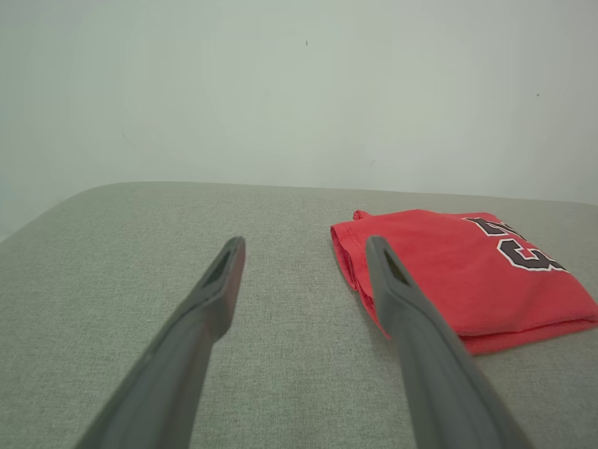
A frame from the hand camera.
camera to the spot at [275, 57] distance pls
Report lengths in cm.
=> About 60.7 cm from the camera.
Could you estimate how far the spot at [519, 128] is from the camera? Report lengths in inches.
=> Depth: 26.8 in.
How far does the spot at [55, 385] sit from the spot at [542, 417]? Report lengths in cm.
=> 31.3 cm
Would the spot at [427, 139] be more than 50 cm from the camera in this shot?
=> yes
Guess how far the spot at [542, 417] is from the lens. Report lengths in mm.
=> 190 mm.
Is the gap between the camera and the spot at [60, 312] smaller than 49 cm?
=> yes
